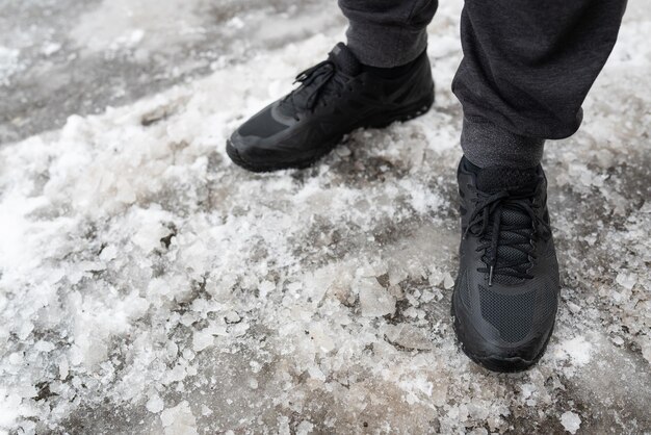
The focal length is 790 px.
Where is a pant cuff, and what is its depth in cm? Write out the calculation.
Position in the image: (498, 146)
Edges: (461, 136), (542, 156)
Size in the image = sqrt((542 - 461)**2 + (156 - 136)**2) = 83 px
Physical size ~ 9.8 cm
Depth = focal length * physical size / size in the image = 790 * 9.8 / 83 = 93.3 cm
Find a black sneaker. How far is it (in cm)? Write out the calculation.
Position in the image: (504, 267)
Edges: (502, 168), (506, 369)
Size in the image = sqrt((506 - 502)**2 + (369 - 168)**2) = 201 px
Physical size ~ 23.8 cm
Depth = focal length * physical size / size in the image = 790 * 23.8 / 201 = 93.5 cm
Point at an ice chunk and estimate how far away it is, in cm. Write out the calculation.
Position in the image: (374, 298)
Edges: (359, 279), (386, 314)
Size in the image = sqrt((386 - 359)**2 + (314 - 279)**2) = 44 px
Physical size ~ 5.6 cm
Depth = focal length * physical size / size in the image = 790 * 5.6 / 44 = 100.5 cm
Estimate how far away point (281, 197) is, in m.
1.114
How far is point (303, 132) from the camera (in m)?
1.114
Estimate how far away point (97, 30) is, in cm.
147.9
